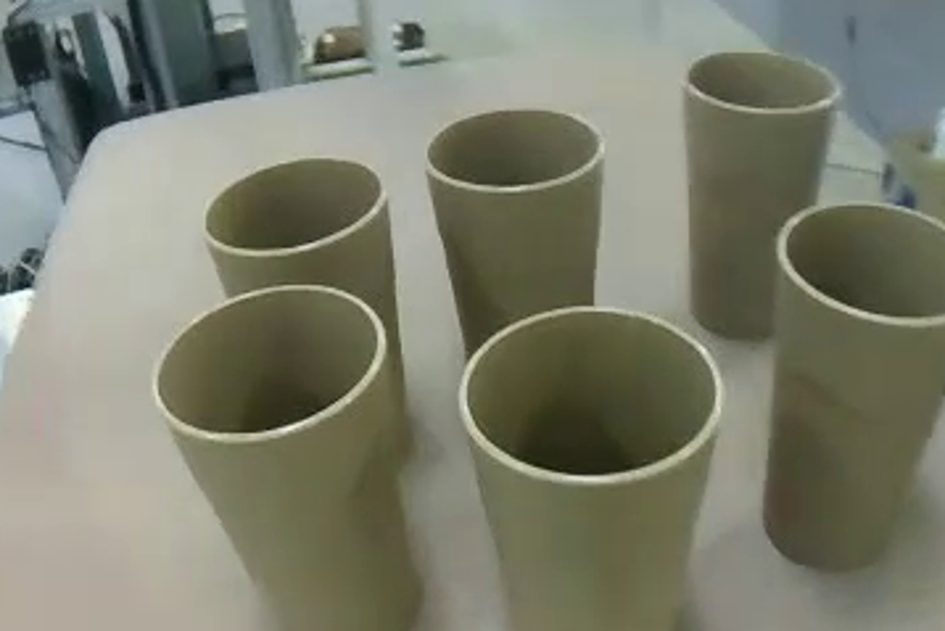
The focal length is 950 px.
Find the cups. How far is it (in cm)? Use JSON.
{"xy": [589, 505], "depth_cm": 28.5}
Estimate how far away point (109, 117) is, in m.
2.487
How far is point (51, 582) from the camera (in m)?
0.466
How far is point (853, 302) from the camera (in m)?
0.400
